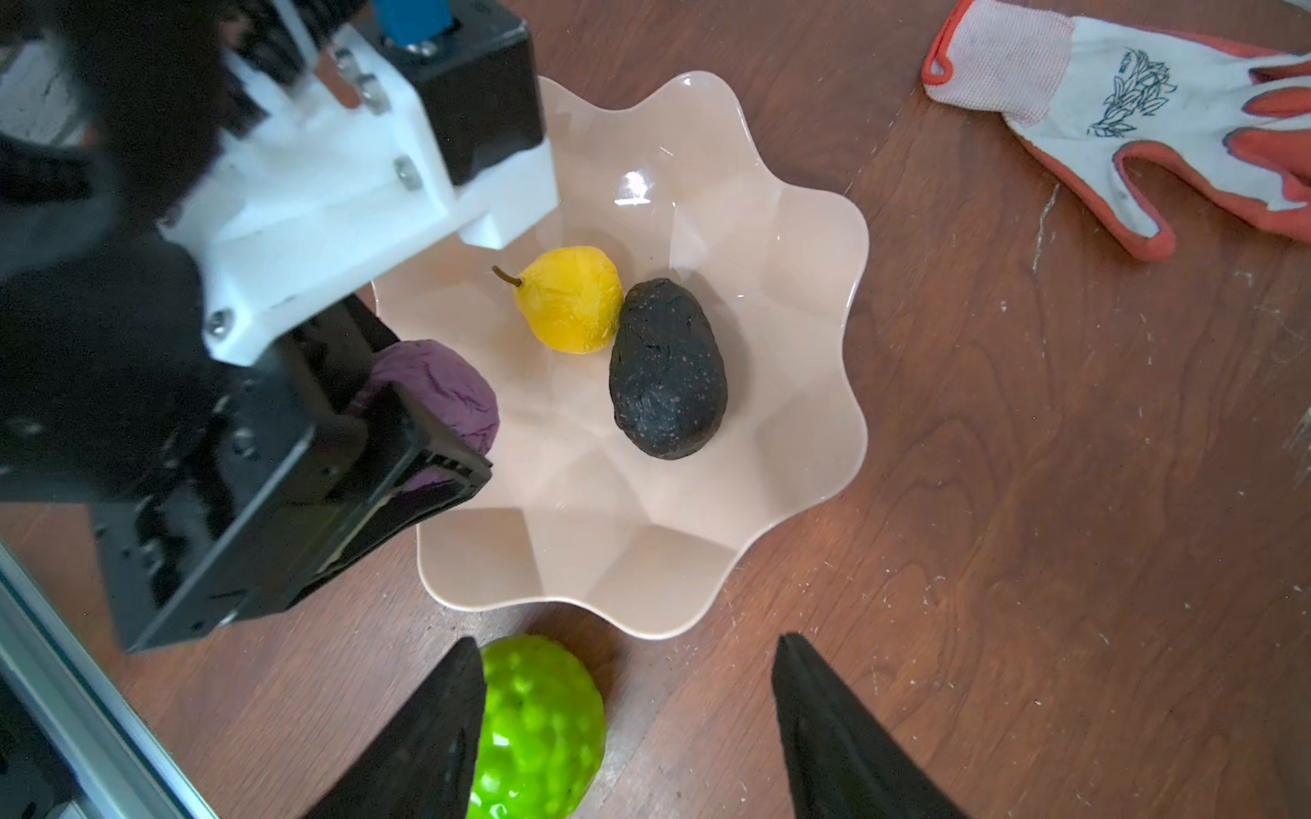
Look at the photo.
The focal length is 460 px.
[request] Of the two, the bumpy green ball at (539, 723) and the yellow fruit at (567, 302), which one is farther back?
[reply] Probably the yellow fruit.
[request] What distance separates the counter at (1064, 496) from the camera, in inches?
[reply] Roughly 9.2 inches from the viewpoint.
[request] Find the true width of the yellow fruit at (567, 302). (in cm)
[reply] My estimate is 5.1 centimeters.
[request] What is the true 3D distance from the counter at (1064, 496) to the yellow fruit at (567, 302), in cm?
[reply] Somewhere around 26.9 centimeters.
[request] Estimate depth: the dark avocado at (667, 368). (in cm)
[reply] Roughly 20.5 centimeters from the viewpoint.
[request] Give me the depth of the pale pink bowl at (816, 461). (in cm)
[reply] Looks like 19.7 centimeters.
